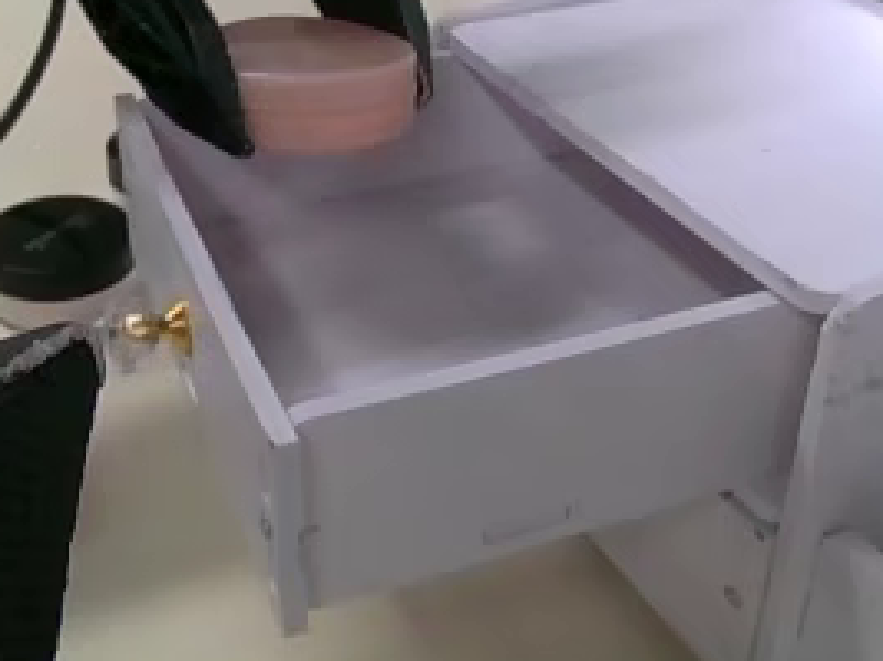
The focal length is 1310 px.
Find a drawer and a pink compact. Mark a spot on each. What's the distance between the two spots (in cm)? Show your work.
Drawer: pixel (481, 305), depth ≈ 31.6 cm
Pink compact: pixel (329, 87), depth ≈ 29.9 cm
Difference across the image ≈ 6.2 cm
Depth difference = 31.6 - 29.9 = 1.7 cm
Distance = √(difference across the image² + depth difference²) = √(6.2² + 1.7²) = 6.4 cm
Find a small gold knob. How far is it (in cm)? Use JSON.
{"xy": [180, 328], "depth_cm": 27.3}
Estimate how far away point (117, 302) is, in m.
0.415
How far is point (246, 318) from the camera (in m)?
0.307
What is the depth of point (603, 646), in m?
0.308
